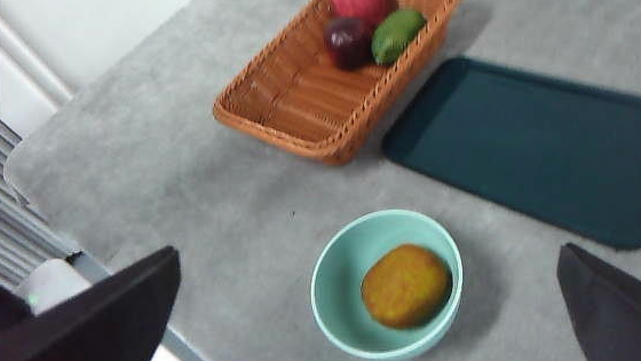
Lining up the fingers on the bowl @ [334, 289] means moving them 2.9 cm to the left and 20.2 cm down.
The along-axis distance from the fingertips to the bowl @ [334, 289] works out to 25.1 cm.
